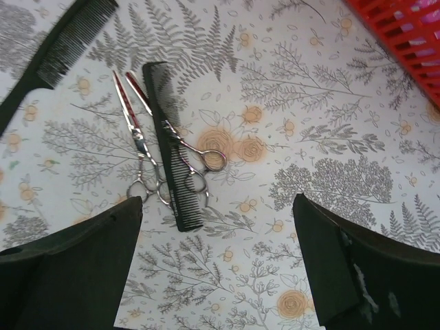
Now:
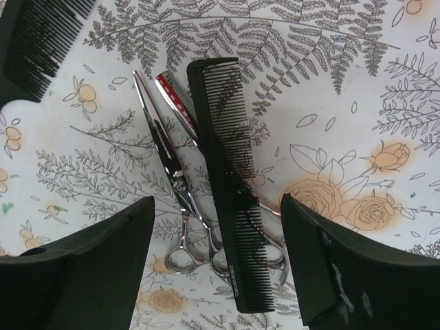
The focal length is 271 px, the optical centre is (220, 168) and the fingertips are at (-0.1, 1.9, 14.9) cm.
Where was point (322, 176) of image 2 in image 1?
[219, 127]
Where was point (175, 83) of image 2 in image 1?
[135, 77]
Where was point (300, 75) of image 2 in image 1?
[199, 73]
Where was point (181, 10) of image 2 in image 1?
[139, 42]
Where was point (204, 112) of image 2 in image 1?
[151, 90]
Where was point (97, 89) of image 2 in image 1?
[91, 81]
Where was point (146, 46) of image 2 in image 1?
[120, 59]
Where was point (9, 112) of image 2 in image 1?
[32, 96]
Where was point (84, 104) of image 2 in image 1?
[81, 90]
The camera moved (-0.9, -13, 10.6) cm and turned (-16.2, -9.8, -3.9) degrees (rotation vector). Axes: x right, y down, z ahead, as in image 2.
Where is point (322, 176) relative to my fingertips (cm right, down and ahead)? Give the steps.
Match in image 1: (219, 127)
Lens distortion: small
With the camera's turn undone = (219, 127) rotated by (16.2, 9.8, 3.9) degrees = (274, 43)
Disparity in y = 43 - 176 = -133 px
Pixels from centre = 43 - 168 = -125 px
Depth = (focal length * move down - pixels from centre * move ahead) / disparity = (271 * (-13) - (-125) * 10.6) / (-133) = (-3523 - (-1325)) / (-133) = -2198 / (-133) = 16.5 cm
Right of the camera = (x - centre x) * depth / focal length = (322 - 220) * 16.5 / 271 = 6.2 cm
Down from the camera = (y - centre y) * depth / focal length = (176 - 168) * 16.5 / 271 = 0.5 cm
Offset = (right, down, depth) - fingertips = (6.2, 0.5, 16.5) - (-0.1, 1.9, 14.9) = (6.3, -1.4, 1.6) cm
Between the fingers? no
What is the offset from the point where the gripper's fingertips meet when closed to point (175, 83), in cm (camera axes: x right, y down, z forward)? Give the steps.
Match in image 1: (135, 77)
Lens distortion: small
With the camera's turn undone = (135, 77) rotated by (16.2, 9.8, 3.9) degrees = (185, -19)
Disparity in y = -19 - 83 = -102 px
Pixels from centre = -19 - 168 = -187 px
Depth = (focal length * move down - pixels from centre * move ahead) / disparity = (271 * (-13) - (-187) * 10.6) / (-102) = (-3523 - (-1982.2)) / (-102) = -1540.8 / (-102) = 15.1 cm
Right of the camera = (x - centre x) * depth / focal length = (175 - 220) * 15.1 / 271 = -2.5 cm
Down from the camera = (y - centre y) * depth / focal length = (83 - 168) * 15.1 / 271 = -4.7 cm
Offset = (right, down, depth) - fingertips = (-2.5, -4.7, 15.1) - (-0.1, 1.9, 14.9) = (-2.4, -6.6, 0.2) cm
Between the fingers? no
